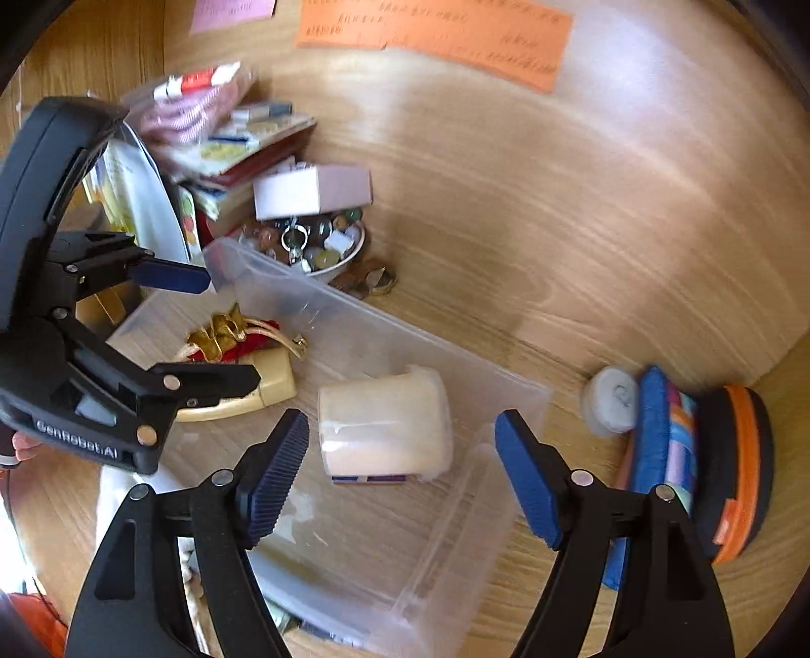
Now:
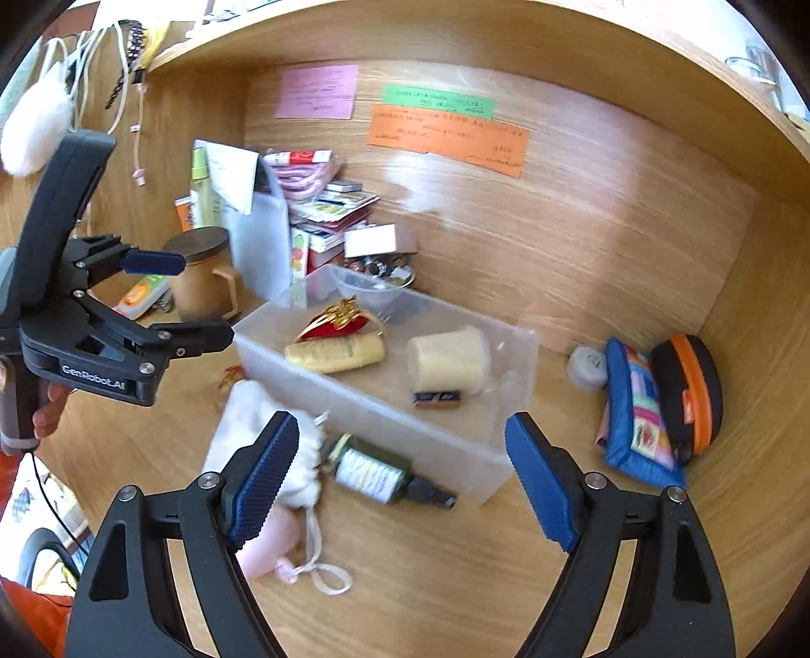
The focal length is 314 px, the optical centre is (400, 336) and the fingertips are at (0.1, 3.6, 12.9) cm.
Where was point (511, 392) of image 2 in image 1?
[487, 454]
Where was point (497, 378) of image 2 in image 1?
[466, 439]
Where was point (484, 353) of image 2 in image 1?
[442, 425]
